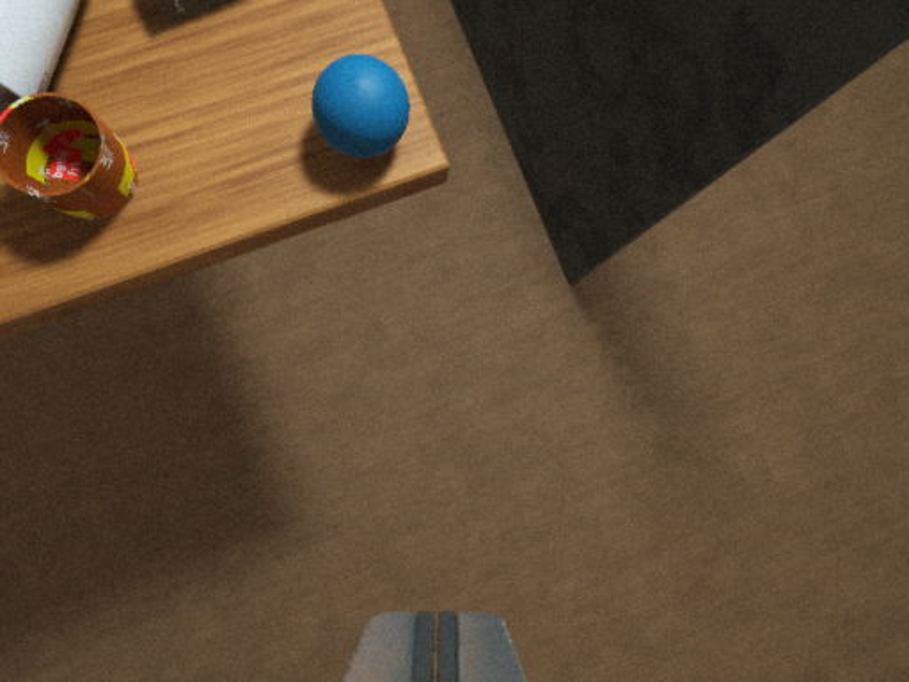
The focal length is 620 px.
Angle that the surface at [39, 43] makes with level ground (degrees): 85
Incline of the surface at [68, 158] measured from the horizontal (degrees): 1
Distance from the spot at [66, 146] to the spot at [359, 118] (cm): 16.9
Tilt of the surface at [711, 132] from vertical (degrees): 0
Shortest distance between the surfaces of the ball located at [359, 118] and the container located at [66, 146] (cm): 10.0
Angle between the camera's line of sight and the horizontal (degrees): 82
